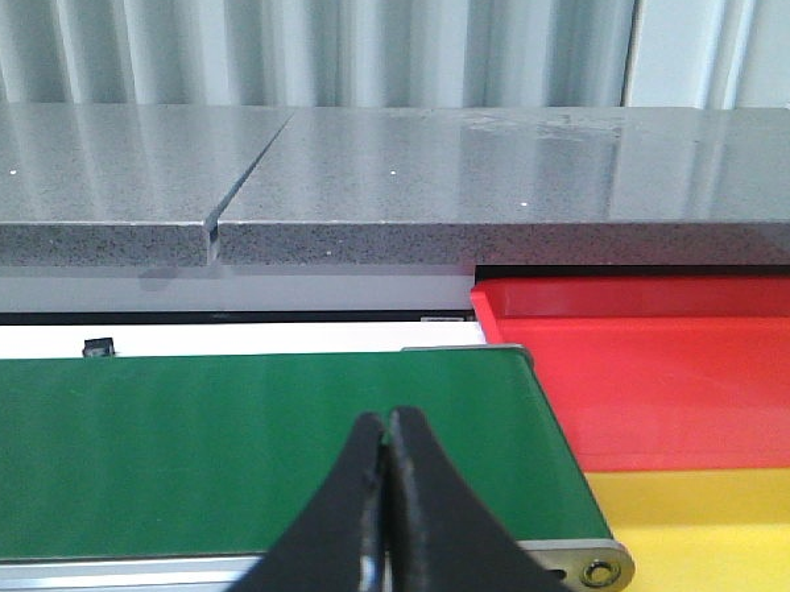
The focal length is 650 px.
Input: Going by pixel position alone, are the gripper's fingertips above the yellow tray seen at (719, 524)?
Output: yes
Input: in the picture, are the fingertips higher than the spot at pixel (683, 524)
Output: yes
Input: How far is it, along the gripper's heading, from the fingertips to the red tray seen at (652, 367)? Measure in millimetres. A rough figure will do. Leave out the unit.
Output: 348
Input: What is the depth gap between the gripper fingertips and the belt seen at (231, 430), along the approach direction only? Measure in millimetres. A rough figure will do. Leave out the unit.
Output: 174
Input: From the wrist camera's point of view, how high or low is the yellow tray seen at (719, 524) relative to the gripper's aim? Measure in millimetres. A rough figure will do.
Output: down 171
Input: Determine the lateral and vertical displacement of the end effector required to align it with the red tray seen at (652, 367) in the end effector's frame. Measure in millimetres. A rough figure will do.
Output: right 198, down 164
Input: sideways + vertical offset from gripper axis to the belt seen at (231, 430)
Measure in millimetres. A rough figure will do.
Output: left 79, down 108
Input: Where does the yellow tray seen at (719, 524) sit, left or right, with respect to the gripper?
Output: right
